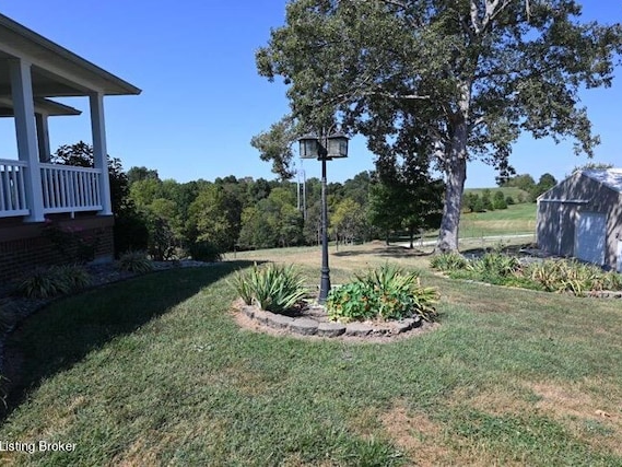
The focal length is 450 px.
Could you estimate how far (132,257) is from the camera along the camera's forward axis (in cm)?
802

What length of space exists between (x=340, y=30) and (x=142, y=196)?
47.7 m

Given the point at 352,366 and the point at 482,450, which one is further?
the point at 352,366

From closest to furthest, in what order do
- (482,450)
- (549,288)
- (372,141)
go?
(482,450) → (549,288) → (372,141)

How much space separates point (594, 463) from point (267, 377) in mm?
2225

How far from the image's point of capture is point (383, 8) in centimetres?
1355

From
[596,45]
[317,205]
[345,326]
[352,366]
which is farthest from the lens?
[317,205]

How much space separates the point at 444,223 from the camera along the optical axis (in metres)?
16.0

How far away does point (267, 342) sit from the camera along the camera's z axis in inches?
170

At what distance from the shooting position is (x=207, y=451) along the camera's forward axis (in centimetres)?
261

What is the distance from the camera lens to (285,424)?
2.90 m

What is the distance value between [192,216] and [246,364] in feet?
164

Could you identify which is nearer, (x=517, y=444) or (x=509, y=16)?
(x=517, y=444)

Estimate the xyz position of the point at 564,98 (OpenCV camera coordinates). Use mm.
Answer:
(7660, -4062, 13722)

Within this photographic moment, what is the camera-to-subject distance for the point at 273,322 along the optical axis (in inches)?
186

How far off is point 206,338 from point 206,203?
4851cm

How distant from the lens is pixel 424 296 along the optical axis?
546 cm

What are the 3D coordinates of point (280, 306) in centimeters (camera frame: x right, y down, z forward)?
(-35, 83, 511)

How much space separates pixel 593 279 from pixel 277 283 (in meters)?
7.43

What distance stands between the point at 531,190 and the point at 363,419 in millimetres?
56798

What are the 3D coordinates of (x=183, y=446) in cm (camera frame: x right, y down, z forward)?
(-76, 126, 264)

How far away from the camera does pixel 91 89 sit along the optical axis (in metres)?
8.94
